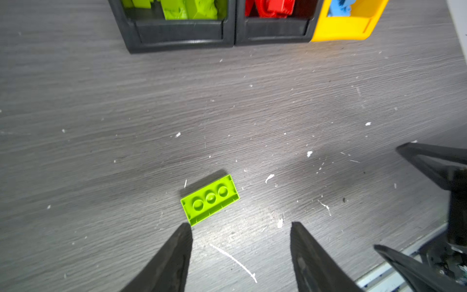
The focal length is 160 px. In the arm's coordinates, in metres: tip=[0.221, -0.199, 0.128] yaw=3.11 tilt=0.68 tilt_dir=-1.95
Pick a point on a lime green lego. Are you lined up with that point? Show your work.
Lime green lego: at (218, 195)
Going straight down, the gripper lands at: (214, 200)
Gap right in the image: about 0.005 m
Gap up in the image: about 0.005 m
Image right, in the arm's axes = (cos(yaw), sin(yaw)) = (cos(3.11), sin(3.11)) = (-1.000, 0.032)
Image up, in the arm's axes = (-sin(yaw), cos(yaw)) = (-0.032, -1.000)
Move = gap right * image right + gap up * image up = 0.005 * (-1.000, 0.032) + 0.005 * (-0.032, -1.000) = (-0.005, -0.005) m
Goal = tip + move = (0.221, -0.199) + (-0.005, -0.005) = (0.216, -0.204) m
Length of the move = sqrt((-0.005)^2 + (-0.005)^2) = 0.007 m
Lined up (within 0.02 m)? 0.007 < 0.02, so yes
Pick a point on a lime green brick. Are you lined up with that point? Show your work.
Lime green brick: at (175, 13)
Going straight down, the gripper lands at: (214, 200)
Gap right in the image: about -0.054 m
Gap up in the image: about 0.215 m
Image right, in the arm's axes = (cos(yaw), sin(yaw)) = (cos(3.11), sin(3.11)) = (-1.000, 0.032)
Image up, in the arm's axes = (-sin(yaw), cos(yaw)) = (-0.032, -1.000)
Move = gap right * image right + gap up * image up = -0.054 * (-1.000, 0.032) + 0.215 * (-0.032, -1.000) = (0.047, -0.217) m
Goal = tip + move = (0.221, -0.199) + (0.047, -0.217) = (0.268, -0.416) m
Length of the move = sqrt(0.047^2 + (-0.217)^2) = 0.222 m
Lined up (within 0.02 m)? 0.222 >= 0.02, so no
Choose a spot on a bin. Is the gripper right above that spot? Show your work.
Bin: at (149, 33)
Going straight down, the gripper lands at: (214, 200)
Gap right in the image: about -0.075 m
Gap up in the image: about 0.168 m
Image right, in the arm's axes = (cos(yaw), sin(yaw)) = (cos(3.11), sin(3.11)) = (-1.000, 0.032)
Image up, in the arm's axes = (-sin(yaw), cos(yaw)) = (-0.032, -1.000)
Move = gap right * image right + gap up * image up = -0.075 * (-1.000, 0.032) + 0.168 * (-0.032, -1.000) = (0.070, -0.170) m
Goal = tip + move = (0.221, -0.199) + (0.070, -0.170) = (0.291, -0.369) m
Length of the move = sqrt(0.070^2 + (-0.170)^2) = 0.184 m
Lined up (within 0.02 m)? 0.184 >= 0.02, so no
